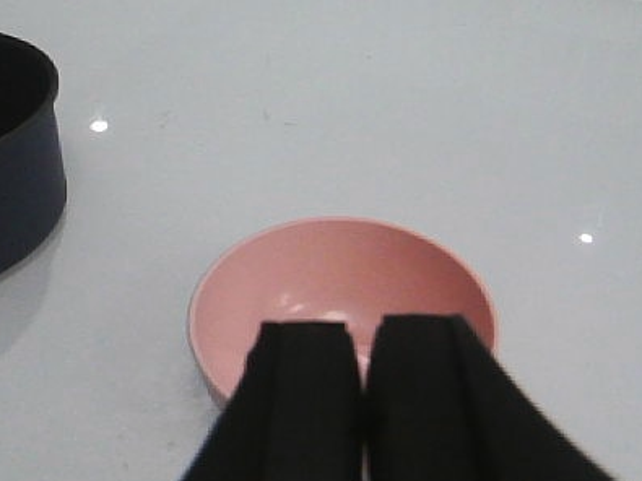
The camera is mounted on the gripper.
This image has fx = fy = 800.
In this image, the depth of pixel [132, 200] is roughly 51.2 centimeters.
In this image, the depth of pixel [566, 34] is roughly 73.2 centimeters.
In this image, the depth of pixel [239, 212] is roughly 50.5 centimeters.
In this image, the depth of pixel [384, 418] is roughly 8.9 centimeters.
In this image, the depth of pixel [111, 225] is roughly 49.1 centimeters.
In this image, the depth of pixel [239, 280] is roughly 38.7 centimeters.
